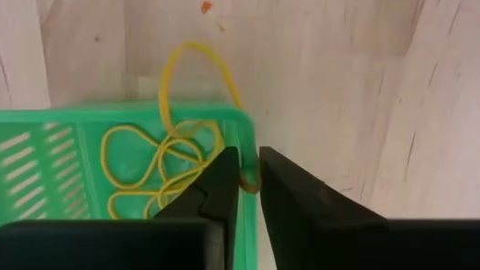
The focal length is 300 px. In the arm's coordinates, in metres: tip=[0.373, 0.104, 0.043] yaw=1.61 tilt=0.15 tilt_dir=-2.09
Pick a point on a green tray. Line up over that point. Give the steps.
Green tray: at (29, 149)
Where the gripper would land: (256, 116)
Offset right in the image ≈ -0.112 m
Offset up in the image ≈ -0.013 m
Image right, in the arm's axes = (cos(yaw), sin(yaw)) = (cos(1.61), sin(1.61)) = (-0.039, 0.999)
Image up, in the arm's axes = (-sin(yaw), cos(yaw)) = (-0.999, -0.039)
Move = offset right × image right + offset up × image up = -0.112 × (-0.039, 0.999) + (-0.013) × (-0.999, -0.039) = (0.017, -0.111) m
Target = tip + move = (0.373, 0.104) + (0.017, -0.111) = (0.390, -0.007) m
Length of the move = √(0.017² + (-0.111)²) = 0.112 m
Lined up already (within 0.02 m)? 0.112 ≥ 0.02, so no
